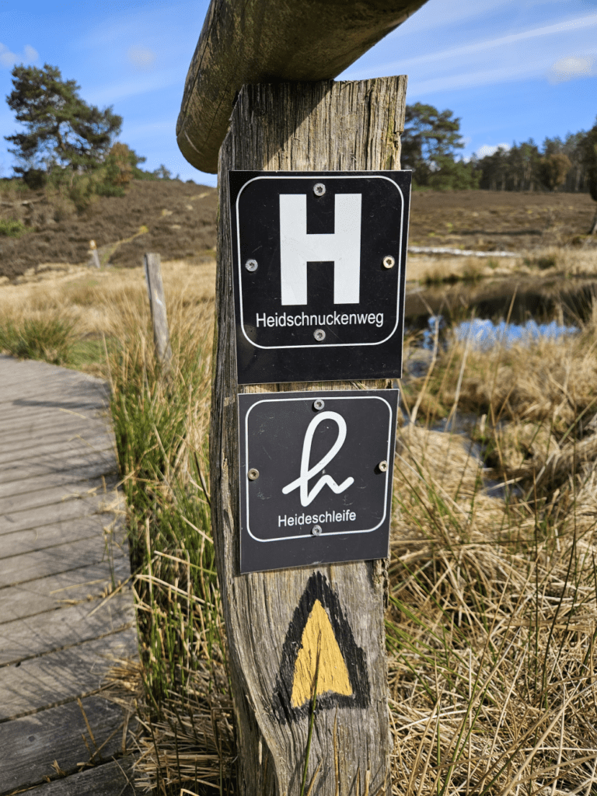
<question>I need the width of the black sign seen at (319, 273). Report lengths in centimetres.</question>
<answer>I'd put it at 9.8 centimetres.</answer>
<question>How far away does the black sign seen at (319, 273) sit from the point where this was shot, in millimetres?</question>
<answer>Maybe 342 millimetres.</answer>
